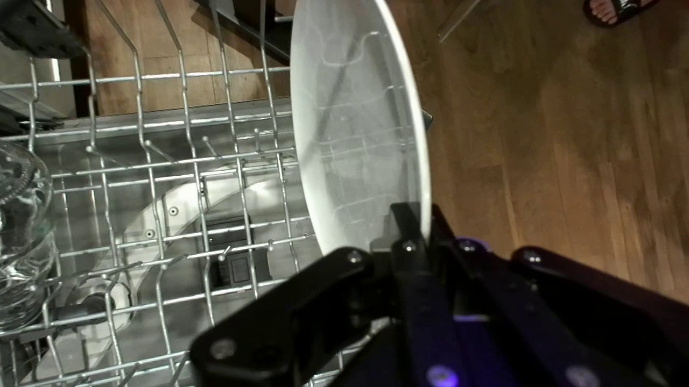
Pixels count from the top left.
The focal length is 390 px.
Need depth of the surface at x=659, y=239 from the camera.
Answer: Approx. 1.180 m
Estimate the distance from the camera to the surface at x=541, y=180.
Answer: Approx. 1.129 m
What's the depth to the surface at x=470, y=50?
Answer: Approx. 1.109 m
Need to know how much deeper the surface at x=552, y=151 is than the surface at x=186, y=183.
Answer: Approx. 0.719 m
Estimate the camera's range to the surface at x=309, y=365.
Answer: Approx. 0.101 m
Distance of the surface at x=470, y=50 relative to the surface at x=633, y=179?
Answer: Approx. 0.624 m
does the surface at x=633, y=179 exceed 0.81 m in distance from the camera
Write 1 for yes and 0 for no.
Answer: 1
